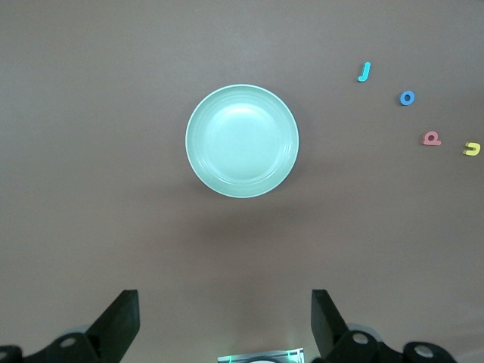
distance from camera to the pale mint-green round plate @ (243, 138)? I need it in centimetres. Maybe 52.7 centimetres.
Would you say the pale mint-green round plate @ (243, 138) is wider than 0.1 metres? yes
